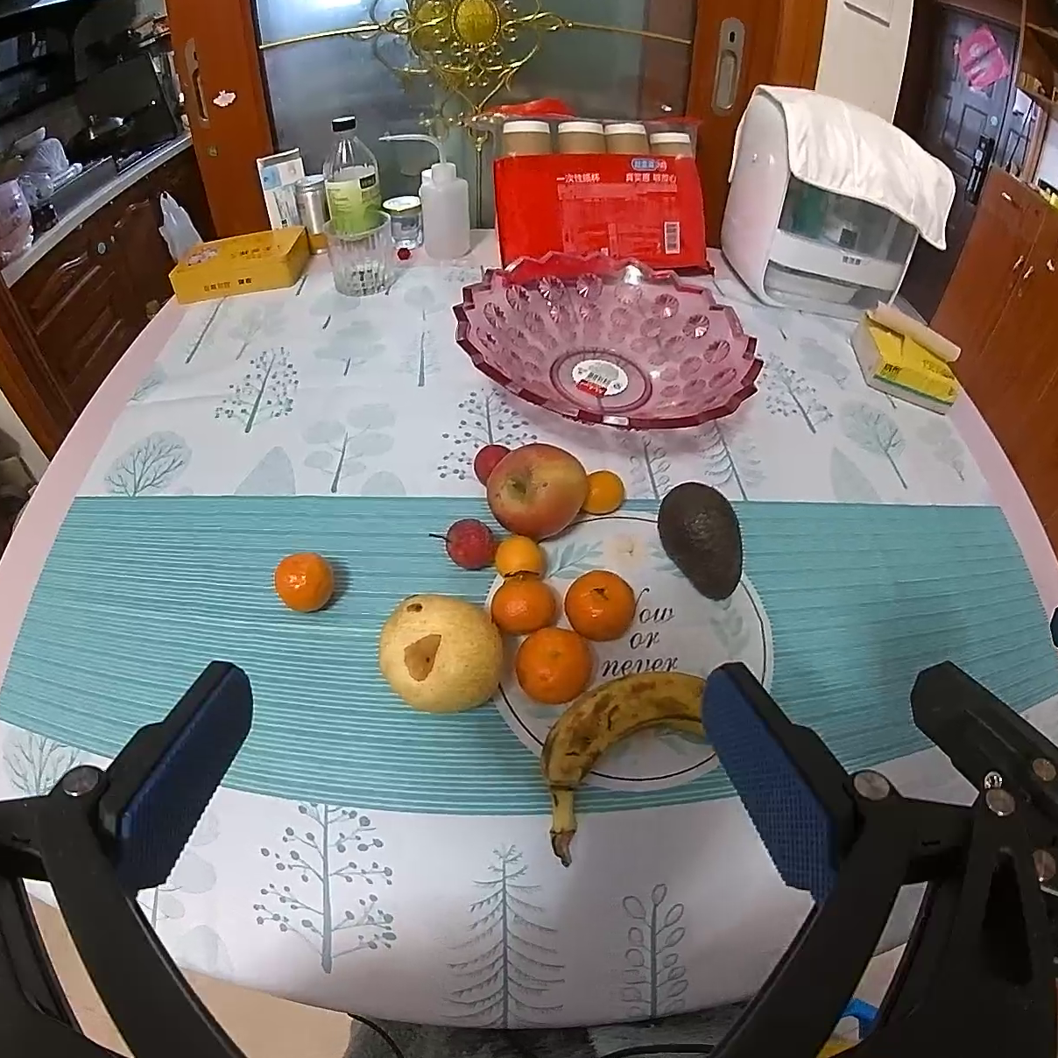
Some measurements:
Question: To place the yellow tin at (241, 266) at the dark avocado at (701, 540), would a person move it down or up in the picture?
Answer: down

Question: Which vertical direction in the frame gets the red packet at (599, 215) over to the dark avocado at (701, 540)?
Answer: down

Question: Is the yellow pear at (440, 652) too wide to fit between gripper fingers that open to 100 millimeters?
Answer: Nope.

